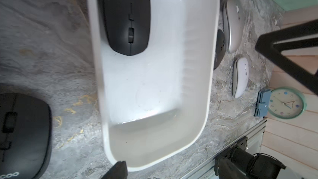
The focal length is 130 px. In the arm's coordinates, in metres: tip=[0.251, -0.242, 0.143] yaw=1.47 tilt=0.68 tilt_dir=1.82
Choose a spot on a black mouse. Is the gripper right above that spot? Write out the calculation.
Black mouse: at (126, 16)
Going straight down, the gripper lands at: (122, 111)
Offset right in the picture ≈ 0.007 m
Offset up in the picture ≈ 0.116 m
Picture right, in the arm's axes = (cos(yaw), sin(yaw)) = (cos(1.47), sin(1.47)) = (0.101, 0.995)
Picture up, in the arm's axes = (-sin(yaw), cos(yaw)) = (-0.995, 0.101)
Move = offset right × picture right + offset up × picture up = 0.007 × (0.101, 0.995) + 0.116 × (-0.995, 0.101) = (-0.115, 0.019) m
New position = tip + move = (0.251, -0.242) + (-0.115, 0.019) = (0.136, -0.223) m
Distance to move = √((-0.115)² + 0.019²) = 0.117 m
Lined up (within 0.02 m)? 0.117 ≥ 0.02, so no
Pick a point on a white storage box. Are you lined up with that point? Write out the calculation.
White storage box: at (195, 65)
Going straight down, the gripper lands at: (122, 111)
Offset right in the picture ≈ 0.120 m
Offset up in the picture ≈ 0.061 m
Picture right, in the arm's axes = (cos(yaw), sin(yaw)) = (cos(1.47), sin(1.47)) = (0.101, 0.995)
Picture up, in the arm's axes = (-sin(yaw), cos(yaw)) = (-0.995, 0.101)
Move = offset right × picture right + offset up × picture up = 0.120 × (0.101, 0.995) + 0.061 × (-0.995, 0.101) = (-0.049, 0.126) m
New position = tip + move = (0.251, -0.242) + (-0.049, 0.126) = (0.202, -0.116) m
Distance to move = √((-0.049)² + 0.126²) = 0.135 m
Lined up (within 0.02 m)? 0.135 ≥ 0.02, so no
